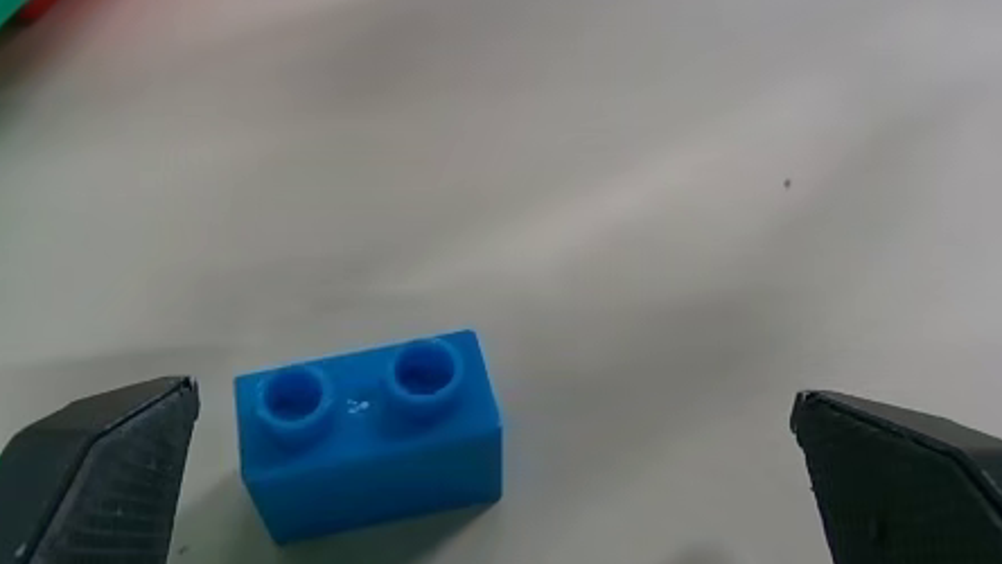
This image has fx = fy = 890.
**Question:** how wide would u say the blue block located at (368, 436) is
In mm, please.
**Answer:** About 30 mm across.

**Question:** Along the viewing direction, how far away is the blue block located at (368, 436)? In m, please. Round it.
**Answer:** About 0.10 m.

